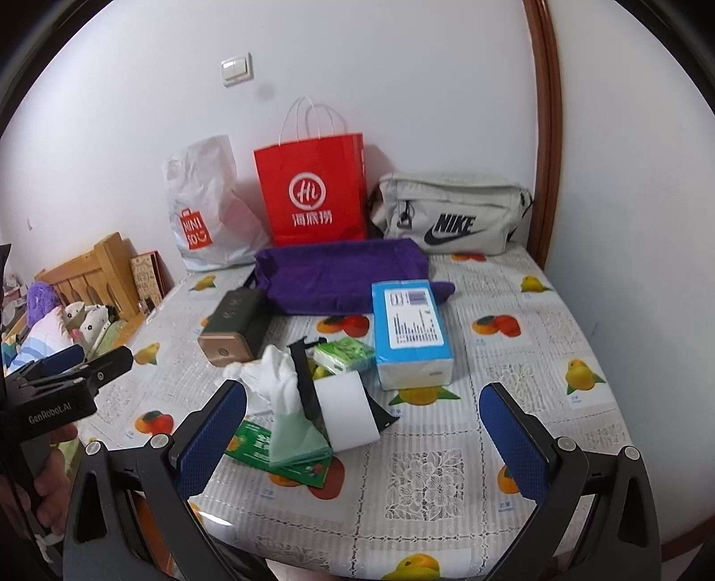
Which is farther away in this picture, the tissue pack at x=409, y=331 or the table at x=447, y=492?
The tissue pack
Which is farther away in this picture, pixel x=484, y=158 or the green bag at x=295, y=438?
Pixel x=484, y=158
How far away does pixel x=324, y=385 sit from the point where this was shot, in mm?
283 mm
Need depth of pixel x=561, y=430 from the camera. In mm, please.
243 mm
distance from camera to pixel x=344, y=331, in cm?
42.5 cm
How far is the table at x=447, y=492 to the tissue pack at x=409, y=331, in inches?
7.6 in
